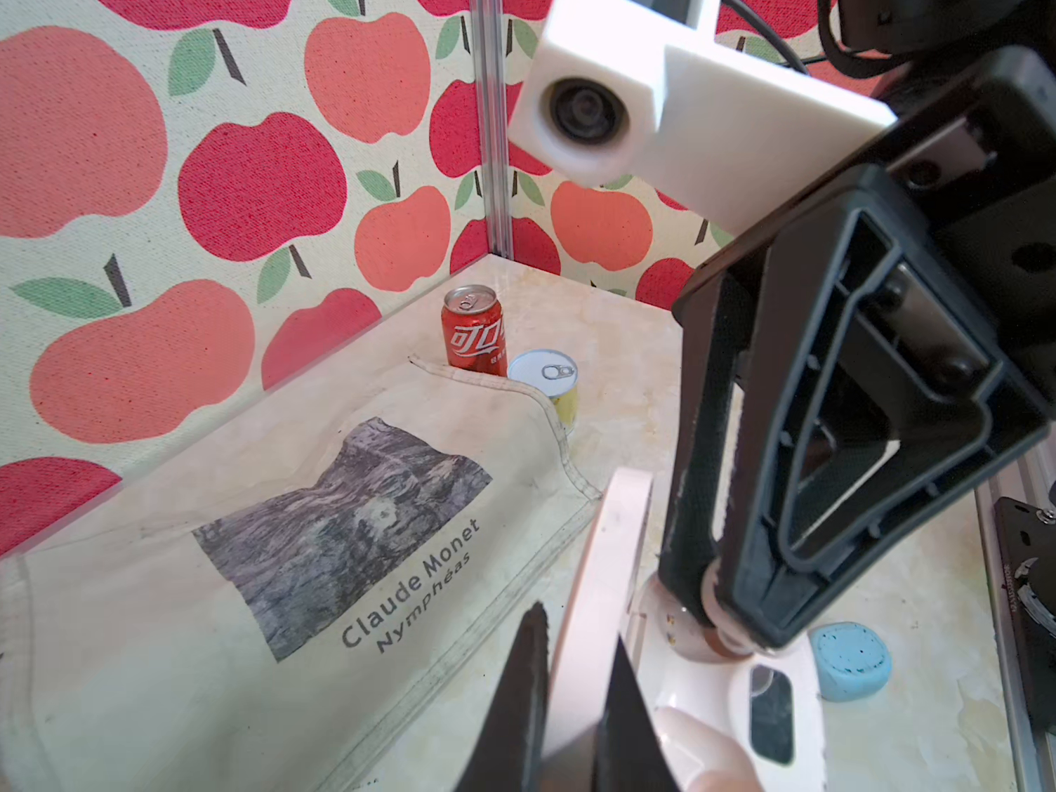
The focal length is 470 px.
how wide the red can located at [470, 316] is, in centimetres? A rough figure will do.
About 6 cm

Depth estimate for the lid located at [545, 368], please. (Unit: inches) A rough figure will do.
About 19 in

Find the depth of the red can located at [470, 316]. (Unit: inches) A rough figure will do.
About 19 in

